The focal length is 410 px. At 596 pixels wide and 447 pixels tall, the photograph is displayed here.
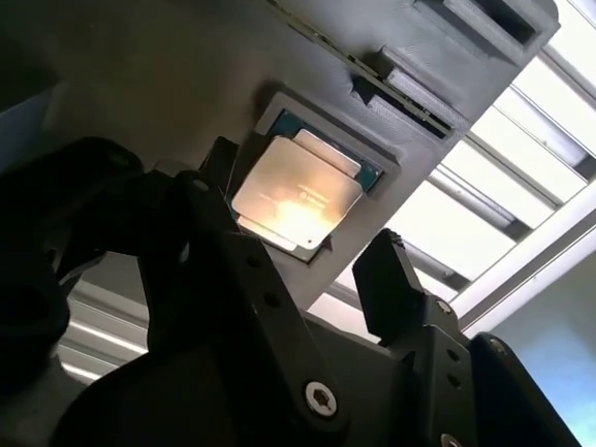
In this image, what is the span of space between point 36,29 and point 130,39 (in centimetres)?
3.2

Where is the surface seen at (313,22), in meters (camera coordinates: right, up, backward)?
(0.005, 0.070, -0.141)

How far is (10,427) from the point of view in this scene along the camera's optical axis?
0.167 feet

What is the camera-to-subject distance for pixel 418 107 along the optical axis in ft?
0.45

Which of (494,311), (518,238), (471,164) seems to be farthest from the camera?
(494,311)

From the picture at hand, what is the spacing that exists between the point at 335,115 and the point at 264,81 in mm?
30

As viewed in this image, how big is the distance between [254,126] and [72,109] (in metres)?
0.07

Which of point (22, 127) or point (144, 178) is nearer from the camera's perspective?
point (144, 178)

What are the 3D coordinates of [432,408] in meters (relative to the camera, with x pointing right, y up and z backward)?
(0.024, -0.033, -0.074)

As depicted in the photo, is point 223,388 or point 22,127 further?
point 22,127

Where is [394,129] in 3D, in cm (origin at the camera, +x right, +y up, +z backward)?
(3.8, 3.7, -16.2)

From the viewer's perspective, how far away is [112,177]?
93 mm

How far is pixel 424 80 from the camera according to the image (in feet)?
0.50

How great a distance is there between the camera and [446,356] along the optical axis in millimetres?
91

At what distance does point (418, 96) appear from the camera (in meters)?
0.13

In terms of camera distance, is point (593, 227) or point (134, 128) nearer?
point (134, 128)

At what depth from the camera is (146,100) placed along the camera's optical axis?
0.15 metres

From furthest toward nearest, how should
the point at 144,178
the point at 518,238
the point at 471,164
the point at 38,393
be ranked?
1. the point at 518,238
2. the point at 471,164
3. the point at 144,178
4. the point at 38,393

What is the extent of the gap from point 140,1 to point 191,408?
0.13 metres

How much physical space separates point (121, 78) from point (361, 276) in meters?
0.12

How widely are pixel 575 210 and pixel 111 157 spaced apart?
20.4cm

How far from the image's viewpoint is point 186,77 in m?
0.15

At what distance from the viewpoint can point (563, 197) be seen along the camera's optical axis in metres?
0.19
